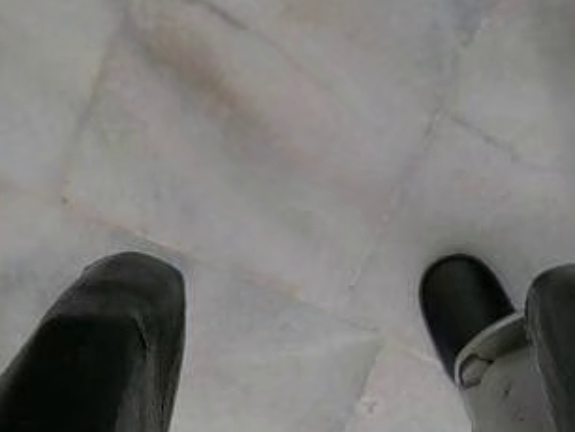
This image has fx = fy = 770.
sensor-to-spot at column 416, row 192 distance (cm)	64
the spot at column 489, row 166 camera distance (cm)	63
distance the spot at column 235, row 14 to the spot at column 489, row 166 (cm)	24
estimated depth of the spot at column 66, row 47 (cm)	67
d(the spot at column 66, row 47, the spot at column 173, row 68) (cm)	10
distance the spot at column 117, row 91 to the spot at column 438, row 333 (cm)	34
